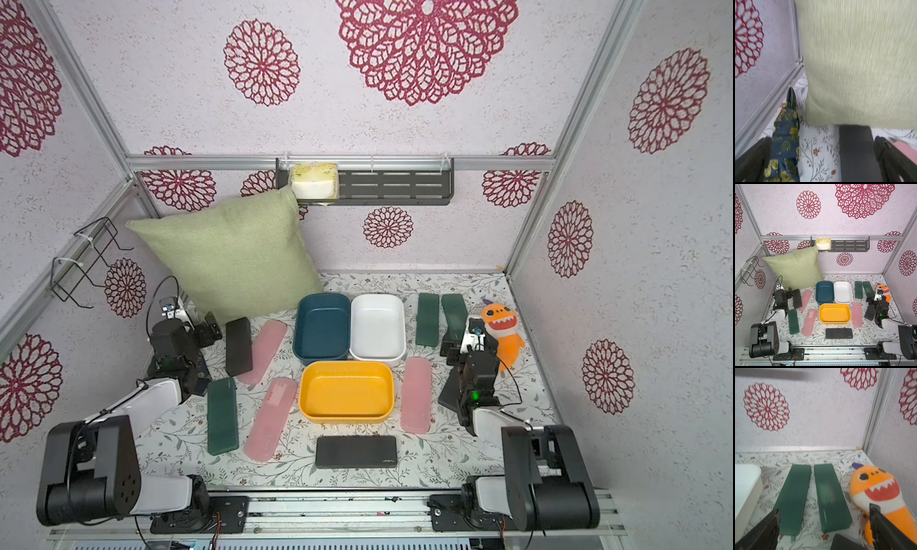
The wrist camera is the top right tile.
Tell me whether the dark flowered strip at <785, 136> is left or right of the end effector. Left
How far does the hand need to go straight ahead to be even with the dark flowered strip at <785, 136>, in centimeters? 7.9 centimeters
